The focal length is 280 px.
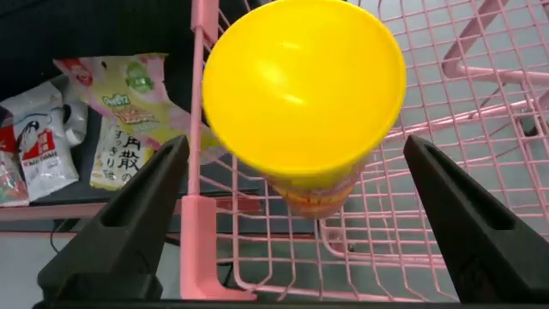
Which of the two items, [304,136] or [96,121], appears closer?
[304,136]

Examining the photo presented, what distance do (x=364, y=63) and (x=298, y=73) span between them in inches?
0.93

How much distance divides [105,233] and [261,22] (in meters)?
0.09

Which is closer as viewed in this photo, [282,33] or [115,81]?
[282,33]

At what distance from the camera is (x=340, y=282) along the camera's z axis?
0.83 metres

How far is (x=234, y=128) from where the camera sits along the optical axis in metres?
0.10

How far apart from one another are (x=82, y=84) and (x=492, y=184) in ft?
3.17

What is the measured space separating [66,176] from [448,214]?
65.3cm

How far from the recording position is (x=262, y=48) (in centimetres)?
10.7

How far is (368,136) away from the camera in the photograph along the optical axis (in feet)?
0.30

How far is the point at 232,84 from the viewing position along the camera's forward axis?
10.5cm

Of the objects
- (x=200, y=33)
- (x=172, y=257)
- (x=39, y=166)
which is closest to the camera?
(x=200, y=33)

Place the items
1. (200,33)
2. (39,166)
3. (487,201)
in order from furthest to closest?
(39,166) → (200,33) → (487,201)

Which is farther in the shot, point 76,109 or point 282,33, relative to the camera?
point 76,109

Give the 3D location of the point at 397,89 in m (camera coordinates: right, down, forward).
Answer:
(0.042, -0.022, 0.096)

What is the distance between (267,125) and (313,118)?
1.6 centimetres

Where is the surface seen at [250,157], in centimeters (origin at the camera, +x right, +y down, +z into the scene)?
(-0.8, 0.1, 9.7)

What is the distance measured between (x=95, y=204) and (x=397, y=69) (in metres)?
0.59

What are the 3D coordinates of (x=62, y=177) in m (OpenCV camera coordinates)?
(-0.414, 0.042, 0.556)

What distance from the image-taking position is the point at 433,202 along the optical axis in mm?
105

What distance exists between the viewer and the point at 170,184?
0.350 feet

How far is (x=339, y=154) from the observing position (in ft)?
0.30

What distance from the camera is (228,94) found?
0.342 ft
